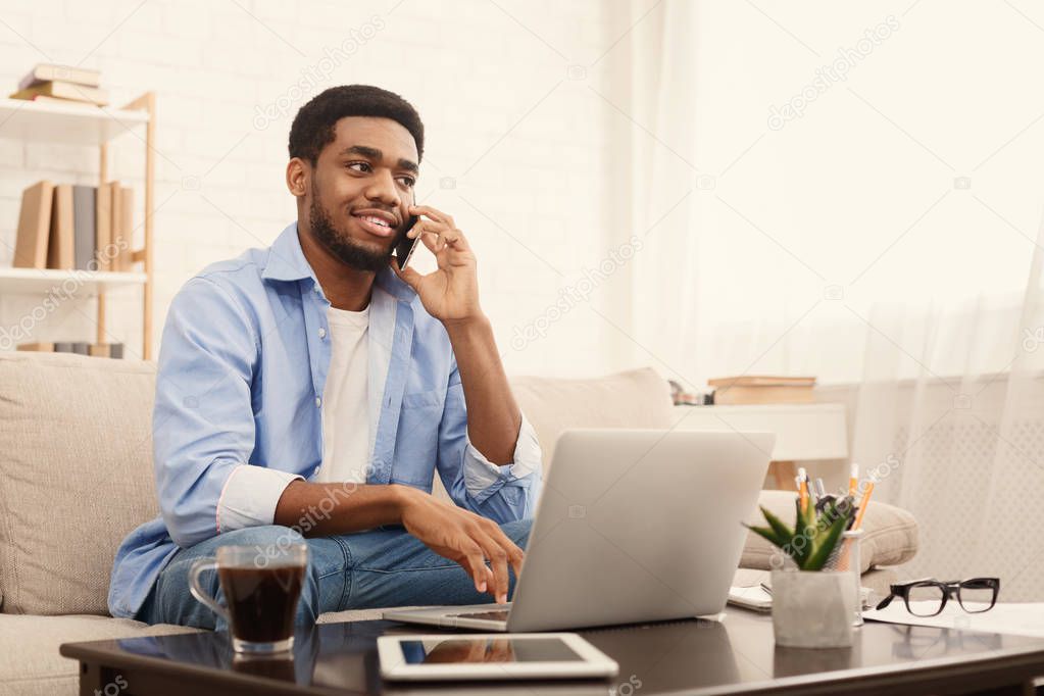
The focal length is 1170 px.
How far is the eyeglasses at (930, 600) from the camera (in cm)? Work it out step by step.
Opposite edges: (878, 603), (998, 599)
Actual size ≈ 14.4 cm
Size in pixels = √((998 − 878)² + (603 − 599)²) = 120 px
Distance = focal length × actual size ÷ size in pixels = 1170 × 14.4 ÷ 120 = 140.4 cm
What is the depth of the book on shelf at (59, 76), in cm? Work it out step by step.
Opposite edges: (21, 79), (101, 79)
Actual size ≈ 21.0 cm
Size in pixels = 101 − 21 = 80 px
Distance = focal length × actual size ÷ size in pixels = 1170 × 21.0 ÷ 80 = 307.1 cm
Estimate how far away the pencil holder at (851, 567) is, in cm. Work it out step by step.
Opposite edges: (852, 530), (854, 627)
Actual size ≈ 10.2 cm
Size in pixels = √((854 − 852)² + (627 − 530)²) = 97 px
Distance = focal length × actual size ÷ size in pixels = 1170 × 10.2 ÷ 97 = 123.0 cm
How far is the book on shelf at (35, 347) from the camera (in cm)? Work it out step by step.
Opposite edges: (16, 347), (54, 347)
Actual size ≈ 10.1 cm
Size in pixels = 54 − 16 = 38 px
Distance = focal length × actual size ÷ size in pixels = 1170 × 10.1 ÷ 38 = 311.0 cm
